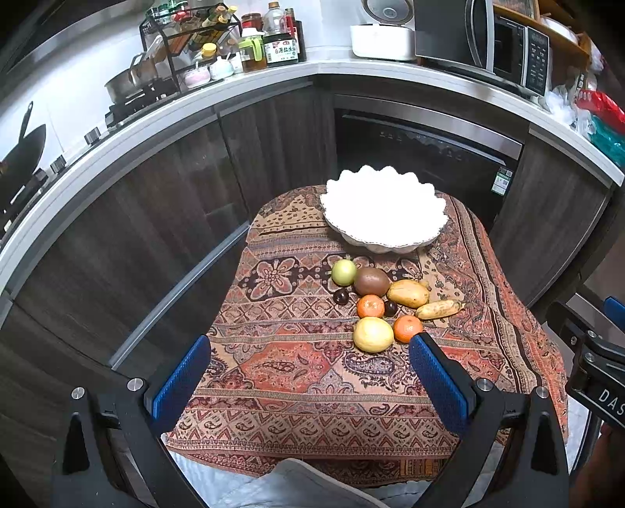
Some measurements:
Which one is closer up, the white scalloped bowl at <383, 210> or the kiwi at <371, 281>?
The kiwi.
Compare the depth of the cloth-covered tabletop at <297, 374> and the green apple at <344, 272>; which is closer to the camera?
The cloth-covered tabletop.
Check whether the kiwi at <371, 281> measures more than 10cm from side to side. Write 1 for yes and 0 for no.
0
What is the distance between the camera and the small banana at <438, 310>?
Approx. 36.1cm.
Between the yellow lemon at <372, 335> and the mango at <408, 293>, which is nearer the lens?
The yellow lemon.
